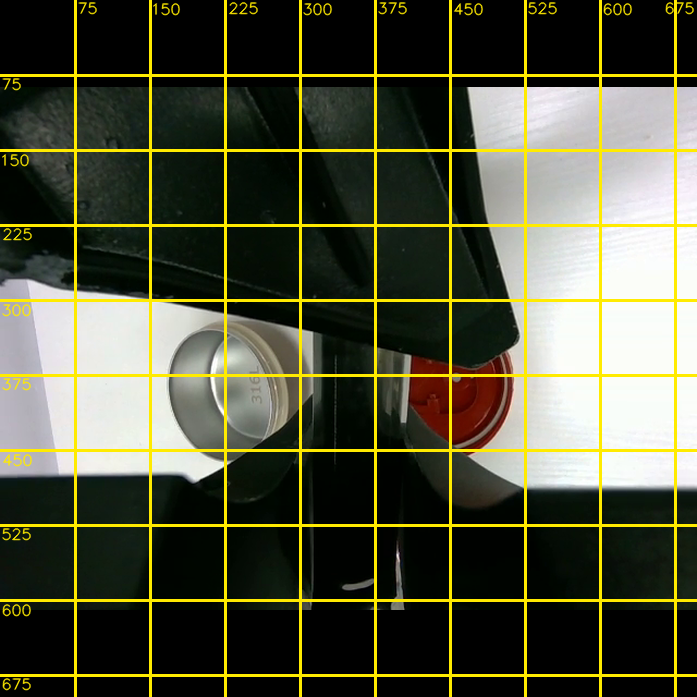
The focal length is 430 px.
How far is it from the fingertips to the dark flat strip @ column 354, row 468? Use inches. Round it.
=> 2 inches
